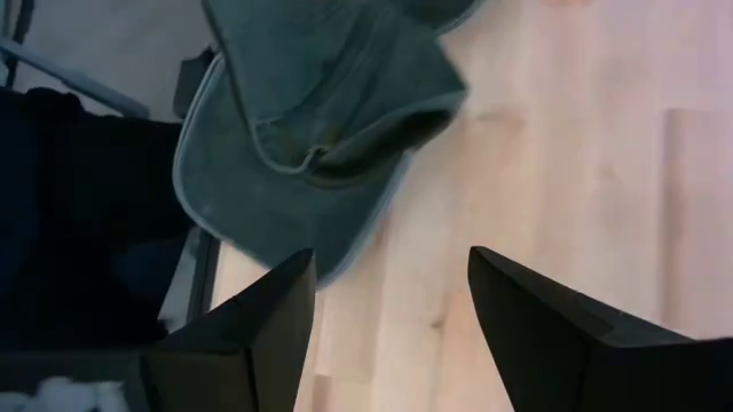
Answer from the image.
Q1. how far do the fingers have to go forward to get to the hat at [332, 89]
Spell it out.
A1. Twenty-one centimetres

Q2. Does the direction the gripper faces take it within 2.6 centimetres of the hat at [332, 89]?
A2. No

